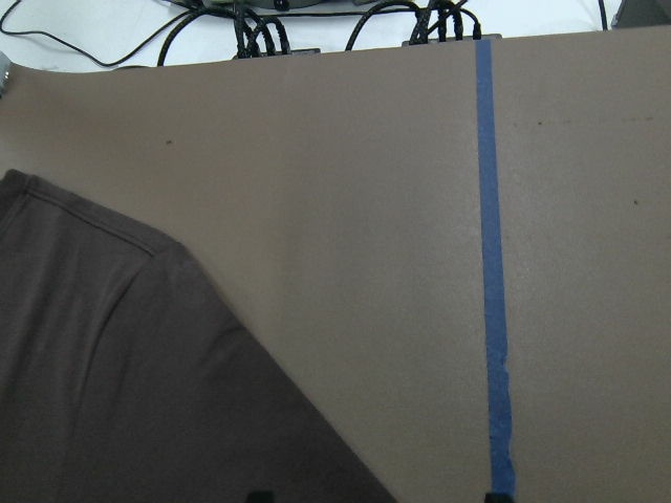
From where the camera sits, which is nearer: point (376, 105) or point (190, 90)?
point (376, 105)

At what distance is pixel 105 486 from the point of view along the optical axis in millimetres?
237

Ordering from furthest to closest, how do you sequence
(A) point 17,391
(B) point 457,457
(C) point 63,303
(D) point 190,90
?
(D) point 190,90 > (C) point 63,303 > (A) point 17,391 > (B) point 457,457

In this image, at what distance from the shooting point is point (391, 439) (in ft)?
0.741

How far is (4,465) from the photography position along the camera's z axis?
0.821 feet

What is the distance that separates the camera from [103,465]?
0.243 meters

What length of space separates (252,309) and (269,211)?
6.5cm

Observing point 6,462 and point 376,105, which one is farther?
point 376,105

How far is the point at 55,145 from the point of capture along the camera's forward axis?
14.24 inches

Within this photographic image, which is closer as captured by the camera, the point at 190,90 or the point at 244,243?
the point at 244,243

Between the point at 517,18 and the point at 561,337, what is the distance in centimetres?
37.9

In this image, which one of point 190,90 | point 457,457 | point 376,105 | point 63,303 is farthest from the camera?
point 190,90

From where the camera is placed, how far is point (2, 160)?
1.193 ft

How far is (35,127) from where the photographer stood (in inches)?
14.77

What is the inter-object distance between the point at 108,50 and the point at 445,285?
528mm

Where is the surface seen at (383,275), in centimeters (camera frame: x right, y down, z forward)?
(2.5, 1.4, 26.6)

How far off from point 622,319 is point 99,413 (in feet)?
0.884

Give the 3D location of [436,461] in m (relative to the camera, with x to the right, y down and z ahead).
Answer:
(0.045, 0.095, 0.218)

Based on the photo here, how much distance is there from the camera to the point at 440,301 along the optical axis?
25.3 centimetres

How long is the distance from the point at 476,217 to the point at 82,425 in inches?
9.45

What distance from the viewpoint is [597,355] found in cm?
22.7

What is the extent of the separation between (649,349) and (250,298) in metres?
0.201

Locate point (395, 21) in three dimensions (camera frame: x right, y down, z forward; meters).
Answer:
(0.062, -0.241, 0.510)
